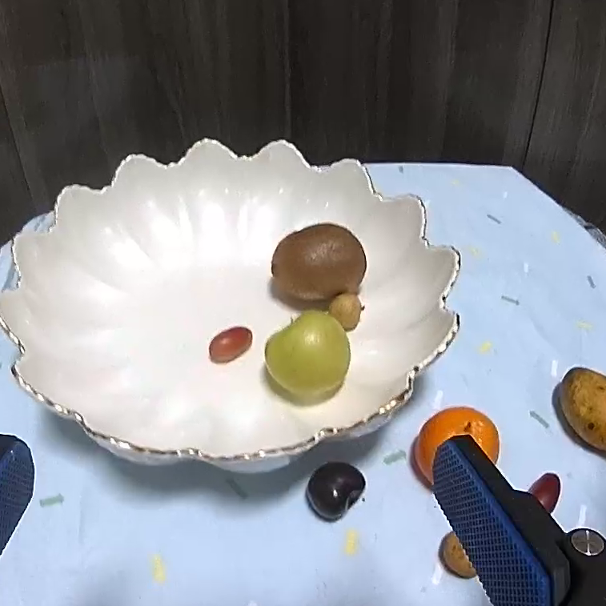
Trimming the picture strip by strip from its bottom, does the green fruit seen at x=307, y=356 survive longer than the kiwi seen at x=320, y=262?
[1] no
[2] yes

1

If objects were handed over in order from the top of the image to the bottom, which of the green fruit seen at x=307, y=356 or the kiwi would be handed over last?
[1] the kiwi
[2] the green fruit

2

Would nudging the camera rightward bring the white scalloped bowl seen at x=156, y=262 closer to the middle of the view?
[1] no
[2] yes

1

